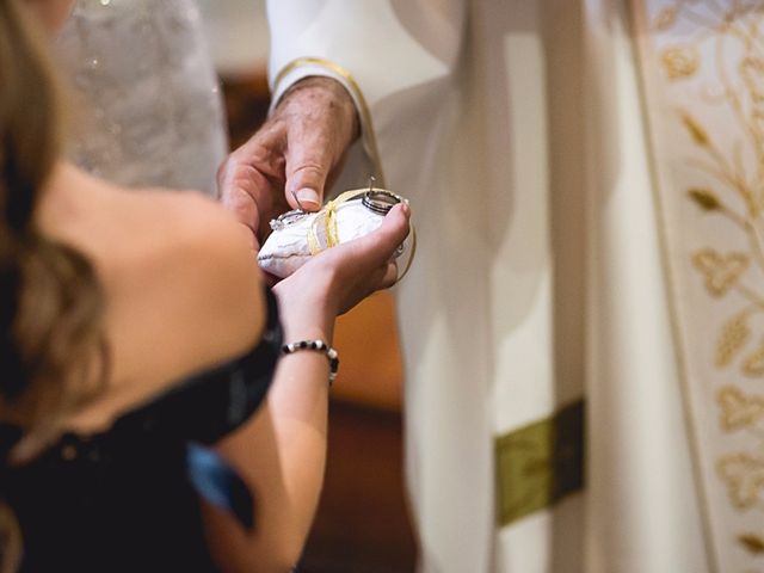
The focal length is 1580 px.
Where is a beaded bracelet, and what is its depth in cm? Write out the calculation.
Location: (316, 347)
Endpoints: (284, 344), (338, 363)
Apparent span = √((338 - 284)² + (363 - 344)²) = 57 px
Real span ≈ 4.8 cm
Distance from the camera = focal length × real span / apparent span = 1580 × 4.8 / 57 = 133.1 cm
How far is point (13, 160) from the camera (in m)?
1.046
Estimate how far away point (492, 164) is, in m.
1.838
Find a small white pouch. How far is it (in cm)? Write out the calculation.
Location: (325, 229)
Endpoints: (258, 258), (402, 197)
Apparent span = √((402 - 258)² + (258 - 197)²) = 156 px
Real span ≈ 14.3 cm
Distance from the camera = focal length × real span / apparent span = 1580 × 14.3 / 156 = 144.8 cm
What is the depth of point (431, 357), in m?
1.939
